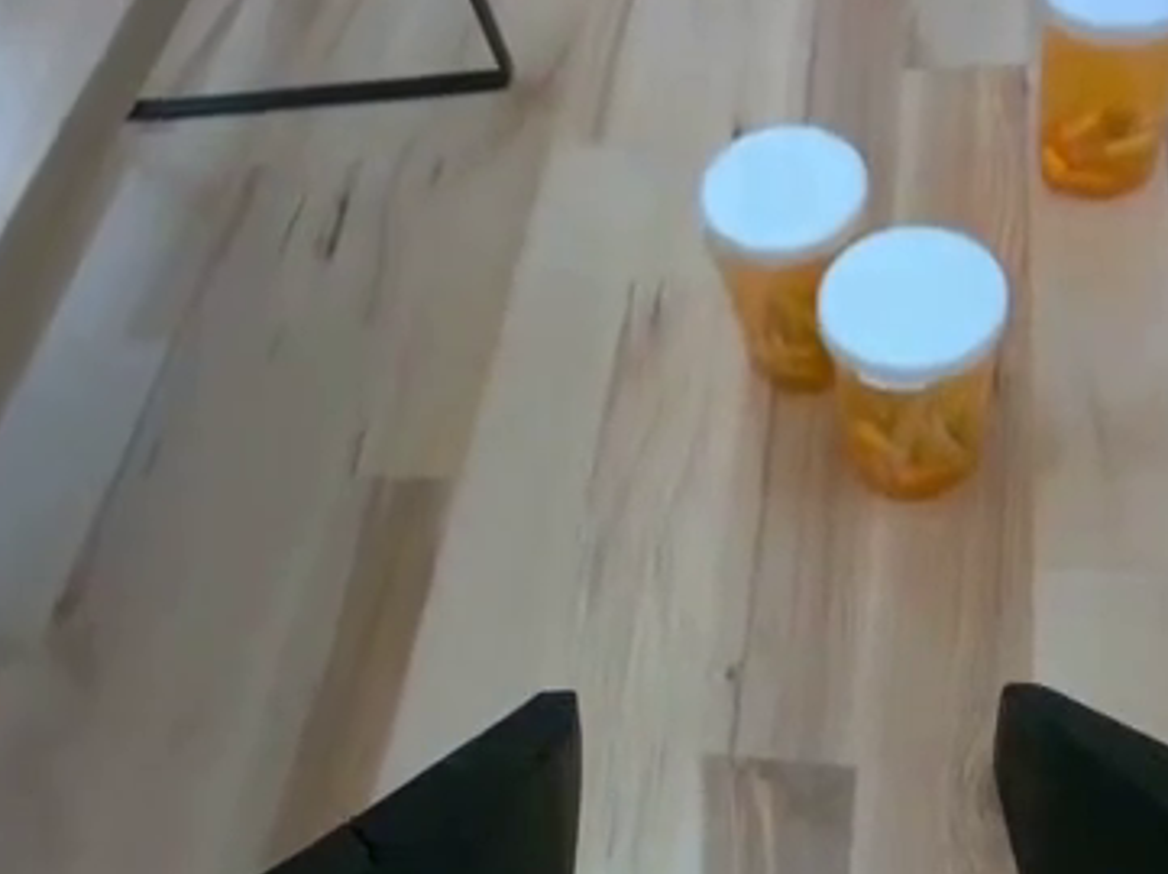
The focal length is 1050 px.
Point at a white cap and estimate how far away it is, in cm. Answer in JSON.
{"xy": [914, 302], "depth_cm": 25.2}
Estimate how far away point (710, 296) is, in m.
0.353
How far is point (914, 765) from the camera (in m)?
0.267
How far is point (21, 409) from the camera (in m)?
0.390
